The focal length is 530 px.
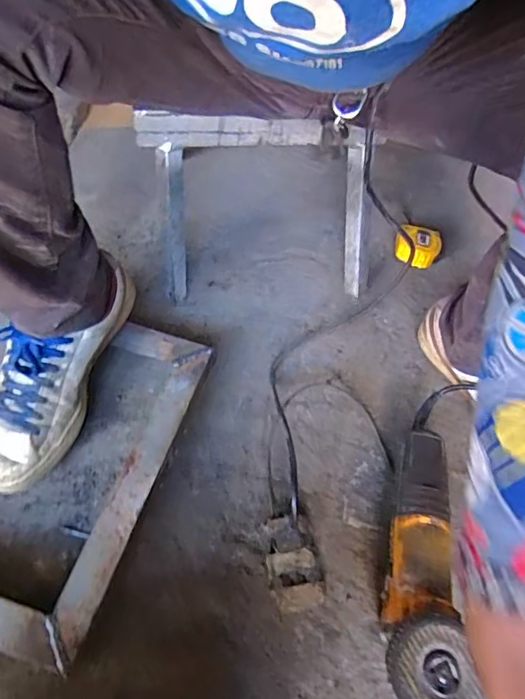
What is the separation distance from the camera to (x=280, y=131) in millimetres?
646

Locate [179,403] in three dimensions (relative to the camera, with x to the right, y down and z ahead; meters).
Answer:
(-0.096, 0.063, 0.616)

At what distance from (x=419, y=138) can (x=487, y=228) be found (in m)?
0.422

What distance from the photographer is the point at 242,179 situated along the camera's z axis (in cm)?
89.7

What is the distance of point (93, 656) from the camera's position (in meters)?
0.504

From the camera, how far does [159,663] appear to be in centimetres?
51.0

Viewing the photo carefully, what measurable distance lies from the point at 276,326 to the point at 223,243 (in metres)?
0.160

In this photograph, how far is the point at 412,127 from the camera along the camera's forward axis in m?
0.478

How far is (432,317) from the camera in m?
0.695

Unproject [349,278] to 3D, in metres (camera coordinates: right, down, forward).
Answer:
(0.125, -0.103, 0.770)

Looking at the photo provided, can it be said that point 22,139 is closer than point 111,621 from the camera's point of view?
Yes

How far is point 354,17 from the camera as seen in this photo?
263mm

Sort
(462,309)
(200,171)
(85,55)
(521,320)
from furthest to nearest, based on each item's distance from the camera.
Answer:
(200,171) > (462,309) > (85,55) > (521,320)

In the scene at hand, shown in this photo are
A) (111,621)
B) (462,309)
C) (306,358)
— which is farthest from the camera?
(306,358)

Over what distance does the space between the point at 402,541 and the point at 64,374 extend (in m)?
0.393

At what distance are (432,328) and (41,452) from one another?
491 millimetres

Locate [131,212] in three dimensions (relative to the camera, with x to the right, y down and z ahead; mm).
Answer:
(-204, -214, 831)

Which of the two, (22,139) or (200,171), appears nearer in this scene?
(22,139)

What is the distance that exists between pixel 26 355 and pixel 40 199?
8.46 inches

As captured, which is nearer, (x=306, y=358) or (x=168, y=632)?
(x=168, y=632)

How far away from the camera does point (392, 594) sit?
510 millimetres

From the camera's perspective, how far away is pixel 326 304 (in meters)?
0.766

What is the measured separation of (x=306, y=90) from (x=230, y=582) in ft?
1.580
